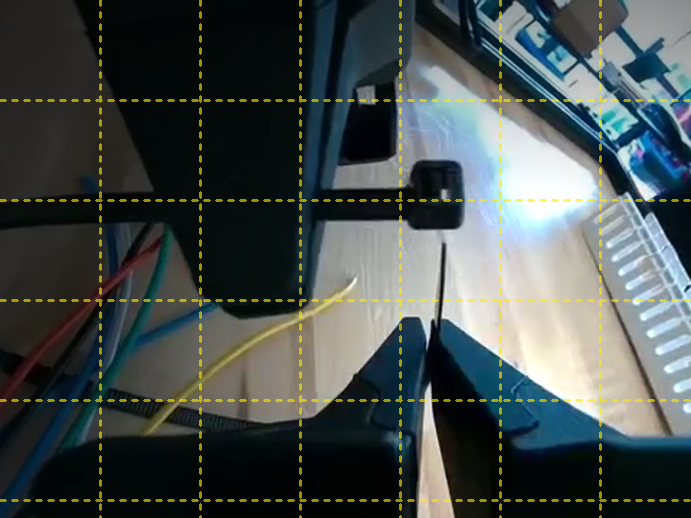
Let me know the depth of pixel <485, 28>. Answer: 48.8 centimeters
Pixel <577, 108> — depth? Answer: 57.7 centimeters
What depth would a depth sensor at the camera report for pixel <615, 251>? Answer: 37.7 centimeters
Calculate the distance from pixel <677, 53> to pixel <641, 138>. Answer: 66.5 centimeters
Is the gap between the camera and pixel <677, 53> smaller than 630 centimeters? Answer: yes
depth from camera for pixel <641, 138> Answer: 301.9 centimeters
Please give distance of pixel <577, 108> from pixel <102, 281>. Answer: 60.8 centimeters
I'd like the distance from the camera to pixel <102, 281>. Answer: 13.5 centimeters
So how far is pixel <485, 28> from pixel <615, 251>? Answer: 27.7 centimeters
